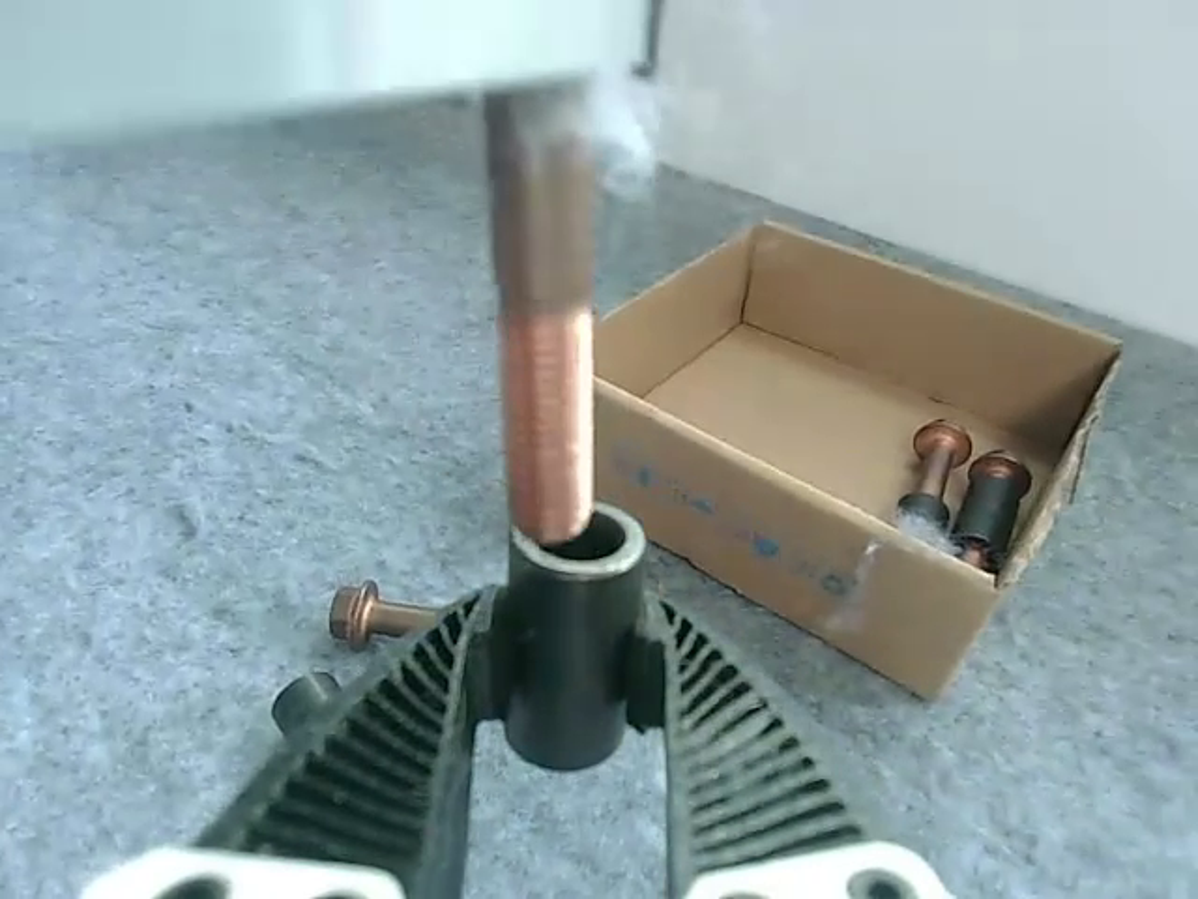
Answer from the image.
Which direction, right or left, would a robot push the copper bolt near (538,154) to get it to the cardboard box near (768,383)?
right
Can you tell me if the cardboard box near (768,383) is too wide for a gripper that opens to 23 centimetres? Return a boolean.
false
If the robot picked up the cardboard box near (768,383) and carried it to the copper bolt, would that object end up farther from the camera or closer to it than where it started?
closer
